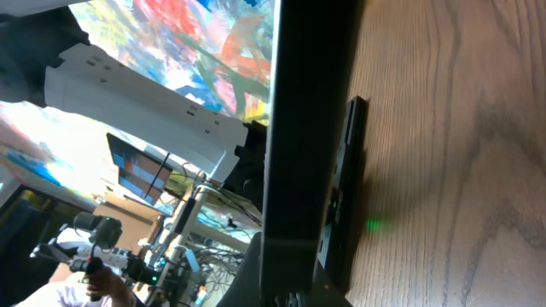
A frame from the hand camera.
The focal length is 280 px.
> Measure how far the surface at (175,172) and the surface at (202,202) are from each other.
about 0.349 m
> Answer this for the image: the surface at (85,141) closer to the camera than the surface at (175,172)?
no
> At what distance from the camera does the surface at (254,83) appear?
about 1.045 m
> which of the surface at (439,104) and the surface at (202,202) does the camera see from farther away
the surface at (202,202)
> Tell which is farther away: the surface at (530,208) or the surface at (403,18).
the surface at (403,18)
